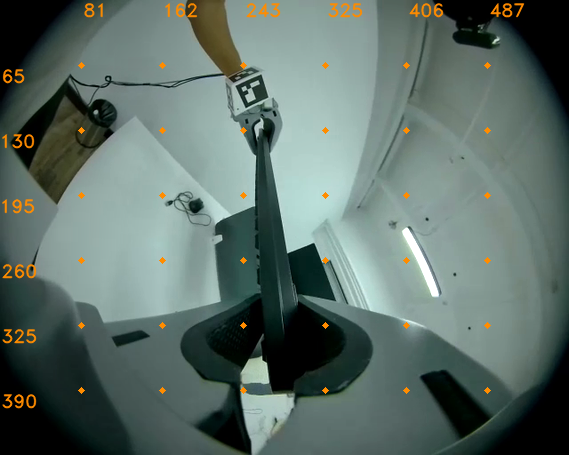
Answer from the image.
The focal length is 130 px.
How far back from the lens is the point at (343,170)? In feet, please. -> 6.2 feet
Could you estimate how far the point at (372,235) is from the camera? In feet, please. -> 9.9 feet
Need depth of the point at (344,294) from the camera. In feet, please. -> 9.5 feet
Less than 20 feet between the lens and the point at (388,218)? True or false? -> true
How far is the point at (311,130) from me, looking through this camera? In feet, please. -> 3.9 feet
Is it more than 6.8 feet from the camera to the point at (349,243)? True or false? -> true
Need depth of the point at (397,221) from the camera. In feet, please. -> 7.7 feet
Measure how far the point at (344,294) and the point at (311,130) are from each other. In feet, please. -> 11.0 feet
